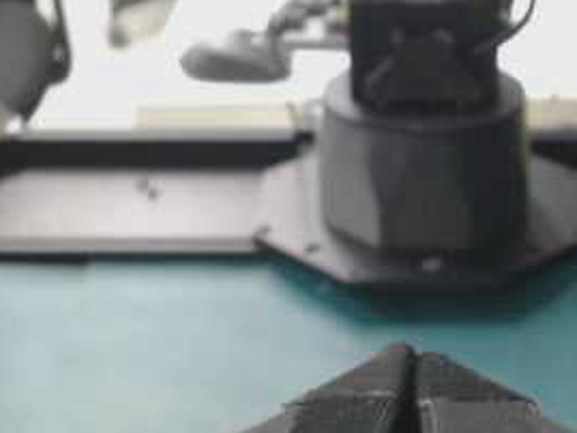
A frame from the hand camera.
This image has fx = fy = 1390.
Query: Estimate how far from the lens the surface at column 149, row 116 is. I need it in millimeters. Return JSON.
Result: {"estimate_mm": 1050}
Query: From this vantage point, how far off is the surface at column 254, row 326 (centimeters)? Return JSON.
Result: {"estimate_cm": 75.3}
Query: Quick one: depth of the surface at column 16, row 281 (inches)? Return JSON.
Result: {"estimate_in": 31.9}
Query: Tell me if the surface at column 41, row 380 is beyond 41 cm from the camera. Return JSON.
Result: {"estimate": true}
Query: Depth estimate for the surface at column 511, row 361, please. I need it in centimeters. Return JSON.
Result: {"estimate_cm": 70.4}
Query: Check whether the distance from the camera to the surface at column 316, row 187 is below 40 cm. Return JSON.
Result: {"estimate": false}
